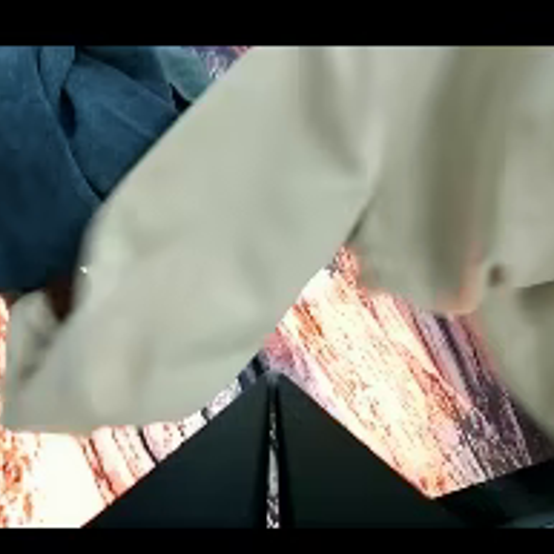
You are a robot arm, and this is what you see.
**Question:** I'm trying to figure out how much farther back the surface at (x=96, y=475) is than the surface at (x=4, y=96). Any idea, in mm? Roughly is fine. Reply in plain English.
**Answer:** The surface at (x=96, y=475) is farther by 92 mm.

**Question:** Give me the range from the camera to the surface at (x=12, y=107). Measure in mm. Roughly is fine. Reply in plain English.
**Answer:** It's about 432 mm away.

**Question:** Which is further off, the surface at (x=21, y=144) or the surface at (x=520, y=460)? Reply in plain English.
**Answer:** The surface at (x=520, y=460) is deeper.

